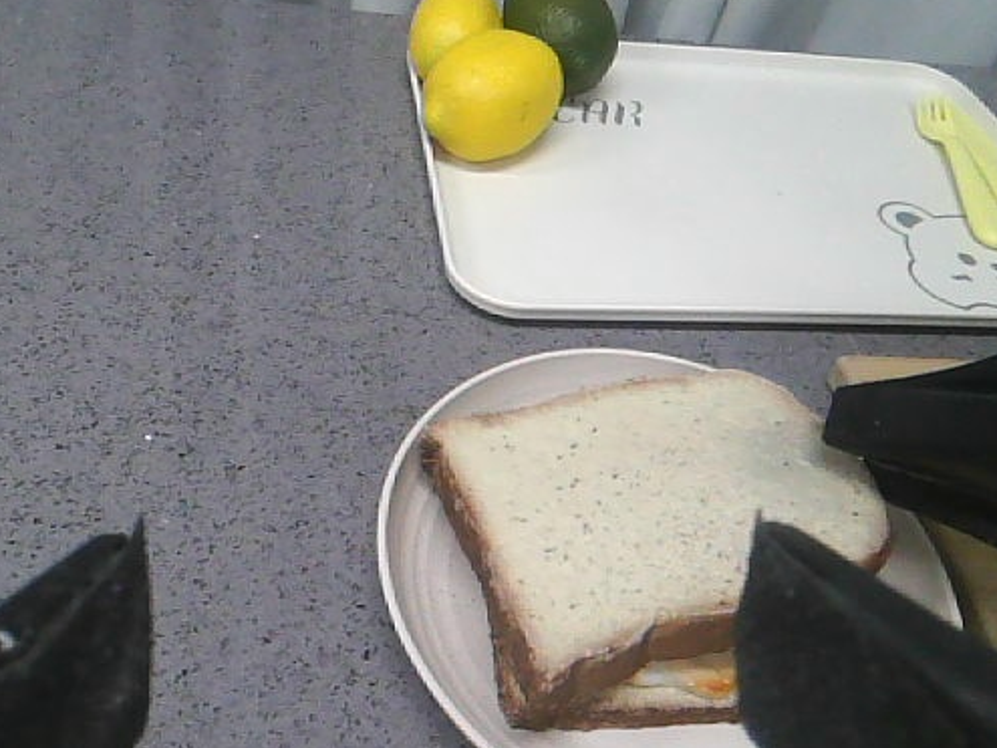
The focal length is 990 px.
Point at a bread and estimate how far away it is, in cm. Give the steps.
Position in the image: (603, 507)
Edges: (484, 591), (882, 508)
Apparent span = sqrt((882 - 484)^2 + (591 - 508)^2) = 407 px
True span ≈ 13.6 cm
Distance from the camera = focal length * true span / apparent span = 990 * 13.6 / 407 = 33.1 cm
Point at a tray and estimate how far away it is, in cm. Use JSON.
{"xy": [724, 184], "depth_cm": 55.4}
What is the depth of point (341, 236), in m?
0.479
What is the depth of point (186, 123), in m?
0.533
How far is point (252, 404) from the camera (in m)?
0.393
